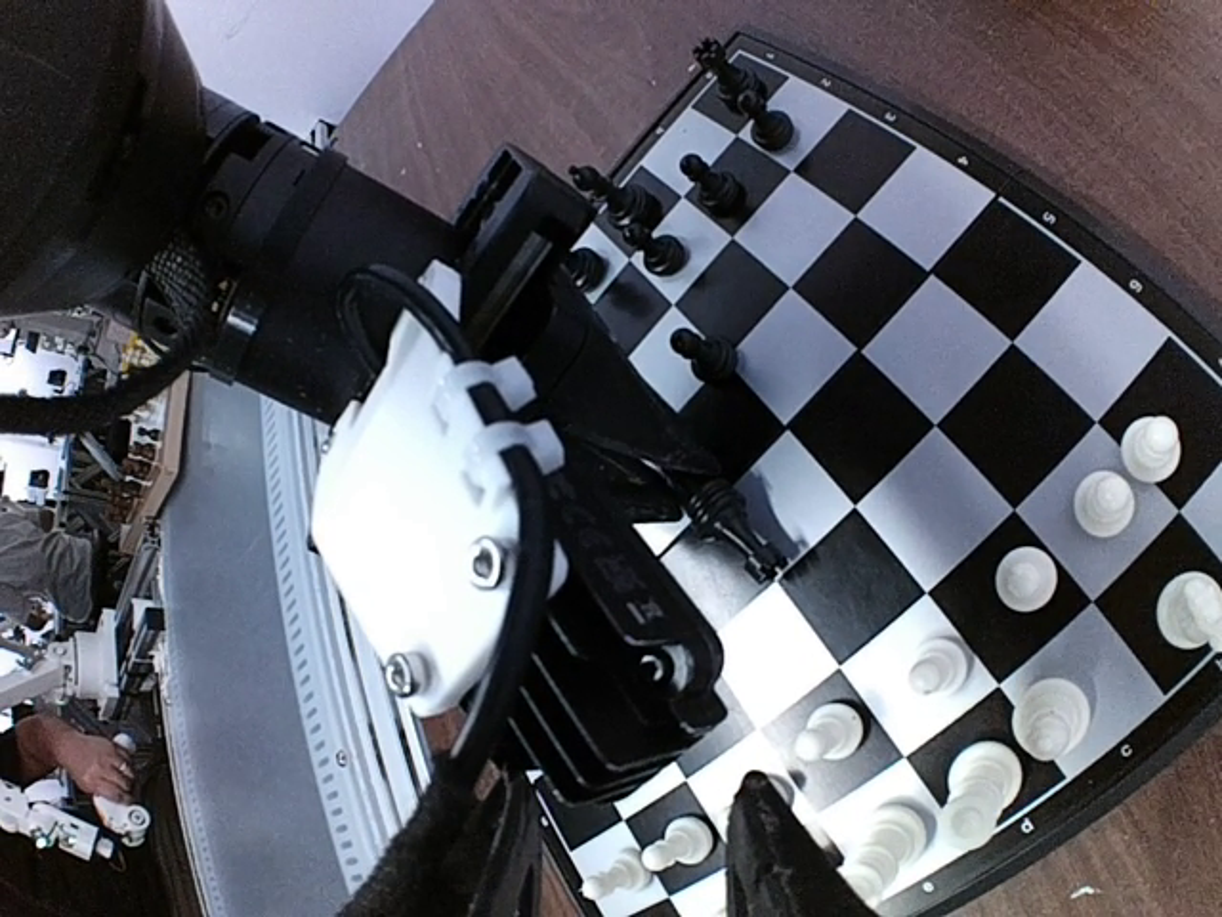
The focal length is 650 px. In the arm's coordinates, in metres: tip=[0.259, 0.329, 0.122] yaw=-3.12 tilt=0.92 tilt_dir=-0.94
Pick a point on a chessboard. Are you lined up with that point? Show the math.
Chessboard: at (951, 344)
Where the gripper would land if it went straight down: (823, 729)
Gap right in the picture ~ 0.047 m
Gap up in the picture ~ 0.099 m
Picture right, in the arm's axes = (cos(yaw), sin(yaw)) = (cos(-3.12), sin(-3.12)) = (-1.000, -0.022)
Picture up, in the arm's axes = (-sin(yaw), cos(yaw)) = (0.022, -1.000)
Move = gap right * picture right + gap up * picture up = 0.047 * (-1.000, -0.022) + 0.099 * (0.022, -1.000) = (-0.045, -0.100) m
New position = tip + move = (0.259, 0.329) + (-0.045, -0.100) = (0.214, 0.229) m
Distance to move = sqrt((-0.045)**2 + (-0.100)**2) = 0.110 m
Lined up (within 0.02 m)? 0.110 >= 0.02, so no
